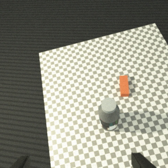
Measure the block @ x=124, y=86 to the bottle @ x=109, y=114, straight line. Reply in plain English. A straight line from the block @ x=124, y=86 to the bottle @ x=109, y=114 would be 15.2 centimetres long.
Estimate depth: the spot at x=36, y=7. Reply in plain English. Seen from the camera, the spot at x=36, y=7 lies at a depth of 73.3 centimetres.
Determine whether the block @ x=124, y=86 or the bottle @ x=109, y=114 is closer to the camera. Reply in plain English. Comparing how far the block @ x=124, y=86 and the bottle @ x=109, y=114 are from the camera, the nearer is the bottle.
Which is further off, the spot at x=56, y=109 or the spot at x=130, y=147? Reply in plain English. Between the spot at x=130, y=147 and the spot at x=56, y=109, the one that lies farther from the camera is the spot at x=56, y=109.
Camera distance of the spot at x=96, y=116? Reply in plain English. The spot at x=96, y=116 lies at roughly 47.9 centimetres from the camera.
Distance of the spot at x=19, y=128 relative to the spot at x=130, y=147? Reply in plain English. The vector from the spot at x=130, y=147 to the spot at x=19, y=128 has a length of 30.6 centimetres.
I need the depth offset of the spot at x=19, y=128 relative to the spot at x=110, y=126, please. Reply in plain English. How much farther the spot at x=19, y=128 is than the spot at x=110, y=126 from the camera: 8.0 centimetres.
